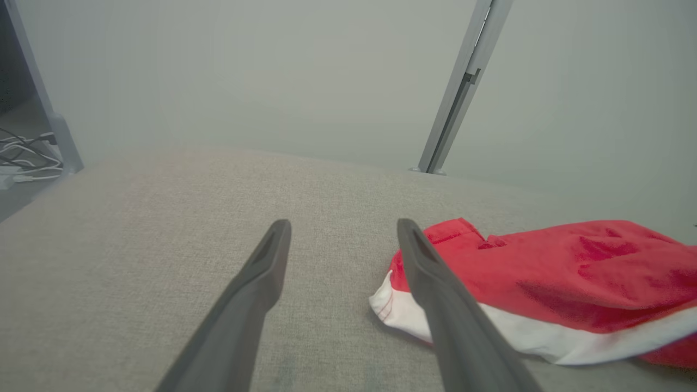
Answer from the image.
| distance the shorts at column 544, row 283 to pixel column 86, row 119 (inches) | 36.3 |
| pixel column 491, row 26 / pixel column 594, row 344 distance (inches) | 24.1 |
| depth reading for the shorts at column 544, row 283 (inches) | 6.4 |
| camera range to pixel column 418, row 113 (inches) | 24.9 |
